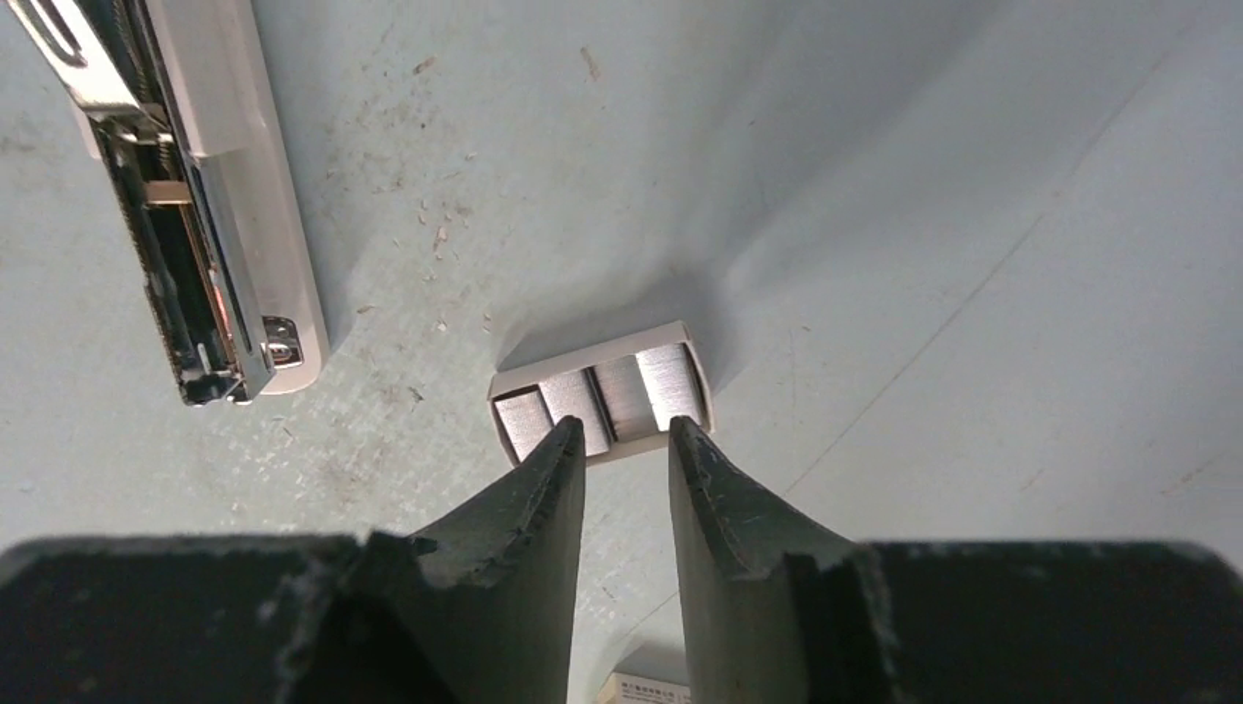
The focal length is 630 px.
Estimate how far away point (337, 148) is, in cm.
14.7
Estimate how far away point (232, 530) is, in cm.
19.5
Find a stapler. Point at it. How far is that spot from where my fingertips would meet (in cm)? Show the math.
Where the fingertips would meet: at (623, 429), depth ≈ 14.9 cm
Stapler: at (157, 59), depth ≈ 11.1 cm
Forward = object depth - fingertip depth = 11.1 - 14.9 = -3.8 cm
Right of the fingertips ≈ -8.3 cm
Down from the fingertips ≈ -7.0 cm
Total distance = √(forward² + right² + down²) = √((-3.8)² + (-8.3)² + (-7.0)²) = 11.5 cm
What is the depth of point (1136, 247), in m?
0.170
